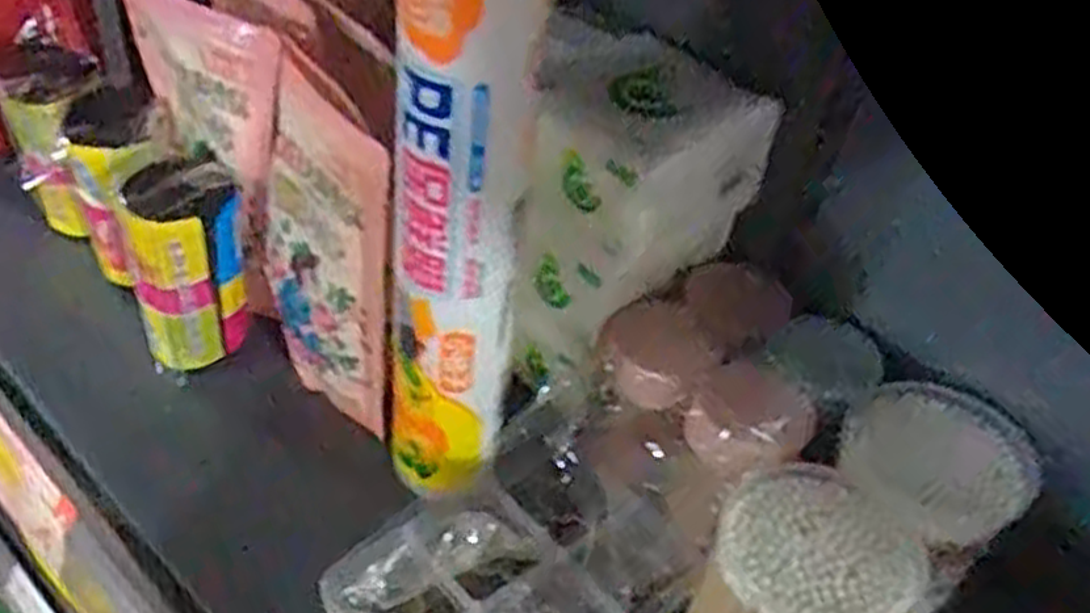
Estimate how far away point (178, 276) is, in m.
0.486
